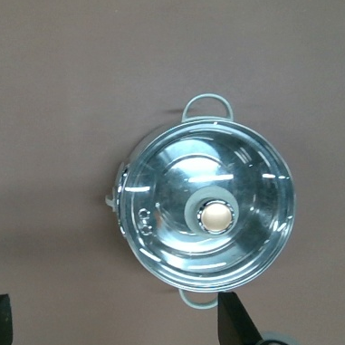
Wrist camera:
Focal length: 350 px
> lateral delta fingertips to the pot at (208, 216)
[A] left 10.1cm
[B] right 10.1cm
[B]
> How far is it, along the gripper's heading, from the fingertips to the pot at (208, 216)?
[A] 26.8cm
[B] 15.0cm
[A]
